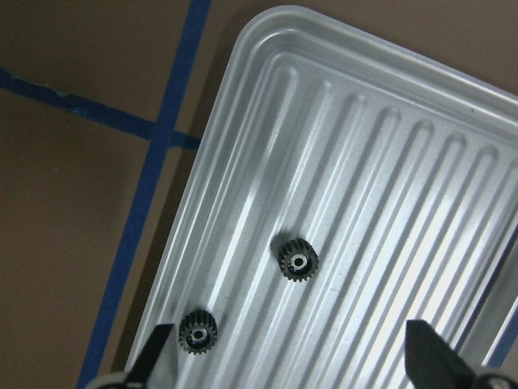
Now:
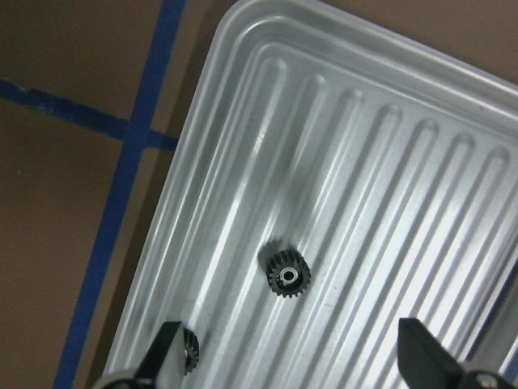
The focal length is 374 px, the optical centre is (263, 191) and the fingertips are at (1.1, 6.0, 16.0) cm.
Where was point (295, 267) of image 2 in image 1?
[304, 254]
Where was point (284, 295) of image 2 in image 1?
[294, 279]
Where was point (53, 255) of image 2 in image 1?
[85, 245]
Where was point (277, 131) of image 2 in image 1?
[288, 132]
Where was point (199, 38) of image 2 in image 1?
[219, 49]
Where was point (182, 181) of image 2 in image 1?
[203, 178]
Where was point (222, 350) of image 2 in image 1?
[237, 331]
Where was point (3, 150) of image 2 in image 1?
[42, 150]
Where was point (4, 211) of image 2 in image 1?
[40, 205]
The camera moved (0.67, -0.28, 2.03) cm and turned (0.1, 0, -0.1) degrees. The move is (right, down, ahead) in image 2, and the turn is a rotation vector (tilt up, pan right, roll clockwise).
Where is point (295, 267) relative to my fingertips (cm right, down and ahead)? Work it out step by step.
In image 1: (304, 254)
Lens distortion: small
With the camera's turn undone = (304, 254) rotated by (-0.1, 0, 0.1) degrees = (304, 255)
Shift in y = 255 − 267 = -12 px
Pixels from centre = 255 − 191 = 64 px
Depth = (focal length × move down − pixels from centre × move ahead) / shift = (374 × (-0.28) − 64 × 2.03) / (-12) = (-104.72 − 129.92) / (-12) = -234.64 / (-12) = 19.6 cm
Right of the camera = (x − centre x) × depth / focal length = (295 − 263) × 19.6 / 374 = 1.7 cm
Down from the camera = (y − centre y) × depth / focal length = (267 − 191) × 19.6 / 374 = 4.0 cm
From the fingertips = (right, down, depth) − fingertips = (1.7, 4.0, 19.6) − (1.1, 6.0, 16.0) = (0.6, -2.0, 3.6) cm
Between the fingers? no
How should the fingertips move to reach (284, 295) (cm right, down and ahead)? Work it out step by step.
In image 1: (294, 279)
Lens distortion: small
With the camera's turn undone = (294, 279) rotated by (-0.1, 0, 0.1) degrees = (294, 280)
Shift in y = 280 − 295 = -15 px
Pixels from centre = 280 − 191 = 89 px
Depth = (focal length × move down − pixels from centre × move ahead) / shift = (374 × (-0.28) − 89 × 2.03) / (-15) = (-104.72 − 180.67) / (-15) = -285.39 / (-15) = 19.0 cm
Right of the camera = (x − centre x) × depth / focal length = (284 − 263) × 19.0 / 374 = 1.1 cm
Down from the camera = (y − centre y) × depth / focal length = (295 − 191) × 19.0 / 374 = 5.3 cm
From the fingertips = (right, down, depth) − fingertips = (1.1, 5.3, 19.0) − (1.1, 6.0, 16.0) = (0.0, -0.7, 3.0) cm
Between the fingers? no
